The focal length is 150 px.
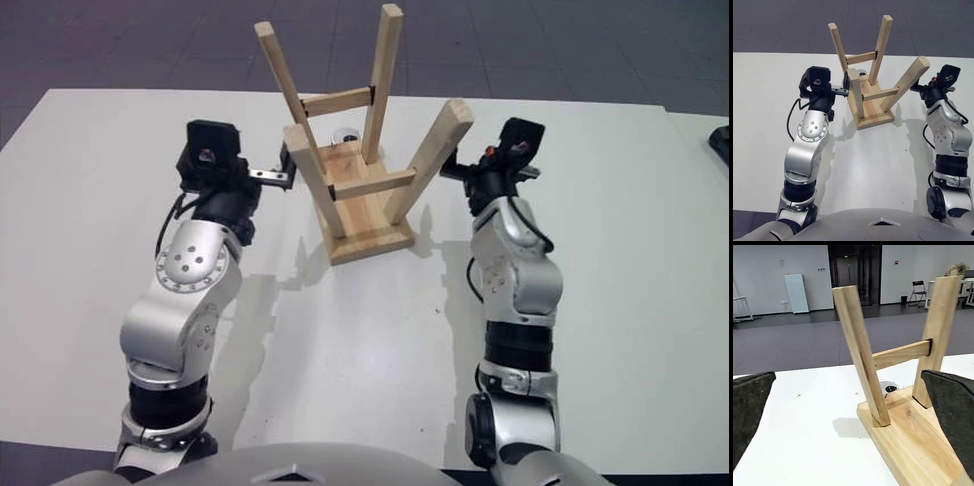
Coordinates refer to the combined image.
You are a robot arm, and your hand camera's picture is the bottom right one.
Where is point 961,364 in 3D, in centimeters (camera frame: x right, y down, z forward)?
(32.0, -0.2, 44.5)

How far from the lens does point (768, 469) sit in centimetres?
21.6

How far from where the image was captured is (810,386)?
38.6cm

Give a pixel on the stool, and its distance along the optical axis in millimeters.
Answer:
(910, 436), 226 millimeters

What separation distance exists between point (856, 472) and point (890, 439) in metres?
0.066

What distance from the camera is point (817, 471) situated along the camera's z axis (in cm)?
21.0

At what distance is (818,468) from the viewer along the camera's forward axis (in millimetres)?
213

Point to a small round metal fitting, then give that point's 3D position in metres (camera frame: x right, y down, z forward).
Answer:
(890, 387), at (0.088, 0.054, 0.363)

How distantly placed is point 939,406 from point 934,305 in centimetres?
18.7

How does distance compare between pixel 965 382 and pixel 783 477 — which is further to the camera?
pixel 783 477

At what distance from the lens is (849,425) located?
0.272 m

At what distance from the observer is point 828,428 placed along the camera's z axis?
0.272 m

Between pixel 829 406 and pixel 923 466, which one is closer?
pixel 923 466

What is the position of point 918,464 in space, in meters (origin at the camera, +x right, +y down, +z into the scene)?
(0.084, 0.128, 0.190)

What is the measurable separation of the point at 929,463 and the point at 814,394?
0.855 feet

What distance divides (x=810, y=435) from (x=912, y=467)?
0.546ft

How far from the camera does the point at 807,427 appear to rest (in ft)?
0.908

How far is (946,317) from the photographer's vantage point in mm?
211

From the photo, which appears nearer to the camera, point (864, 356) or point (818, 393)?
point (864, 356)
